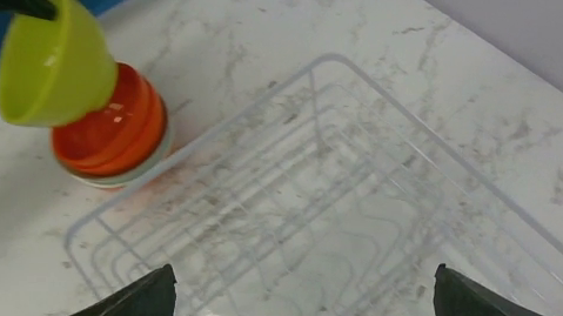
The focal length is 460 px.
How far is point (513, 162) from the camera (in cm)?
52.3
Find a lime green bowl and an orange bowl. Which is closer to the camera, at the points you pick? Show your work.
Lime green bowl: pixel (57, 66), depth ≈ 32.0 cm
Orange bowl: pixel (93, 140), depth ≈ 41.8 cm
Compare the depths: 32.0 < 41.8
Closer: lime green bowl
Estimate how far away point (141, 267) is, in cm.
48.0
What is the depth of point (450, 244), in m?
0.48
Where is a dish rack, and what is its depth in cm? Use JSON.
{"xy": [305, 222], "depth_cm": 49.7}
